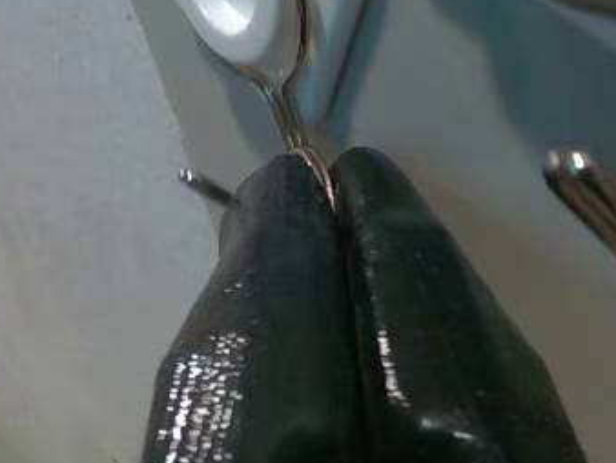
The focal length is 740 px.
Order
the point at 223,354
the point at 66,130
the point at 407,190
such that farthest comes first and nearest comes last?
1. the point at 66,130
2. the point at 407,190
3. the point at 223,354

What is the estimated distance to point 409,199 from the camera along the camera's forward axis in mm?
84

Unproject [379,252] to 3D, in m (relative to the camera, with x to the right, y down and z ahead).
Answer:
(0.007, 0.002, 0.074)

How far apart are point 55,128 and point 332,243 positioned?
0.183m

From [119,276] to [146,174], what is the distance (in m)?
0.063

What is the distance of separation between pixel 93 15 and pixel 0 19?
8.6 cm

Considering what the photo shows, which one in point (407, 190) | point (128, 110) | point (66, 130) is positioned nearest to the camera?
point (407, 190)

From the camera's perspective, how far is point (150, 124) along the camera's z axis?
17.1 cm

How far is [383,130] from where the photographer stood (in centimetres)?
10.4

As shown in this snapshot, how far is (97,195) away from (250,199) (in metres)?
0.152

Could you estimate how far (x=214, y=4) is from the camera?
111 millimetres

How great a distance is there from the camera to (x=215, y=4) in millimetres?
111

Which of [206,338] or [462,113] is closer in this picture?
[206,338]

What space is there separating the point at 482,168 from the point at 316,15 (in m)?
0.030

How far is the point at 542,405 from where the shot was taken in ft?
0.210

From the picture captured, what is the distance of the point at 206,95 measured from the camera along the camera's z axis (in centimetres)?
14.2

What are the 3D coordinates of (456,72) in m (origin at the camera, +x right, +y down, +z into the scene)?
(0.018, -0.019, 0.089)

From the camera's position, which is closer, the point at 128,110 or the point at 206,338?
the point at 206,338

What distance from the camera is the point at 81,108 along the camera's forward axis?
0.206 metres

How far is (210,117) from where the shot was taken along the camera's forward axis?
0.477 feet

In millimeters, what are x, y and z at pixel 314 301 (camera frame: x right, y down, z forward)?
(0, 6, 67)

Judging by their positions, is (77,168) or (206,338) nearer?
(206,338)
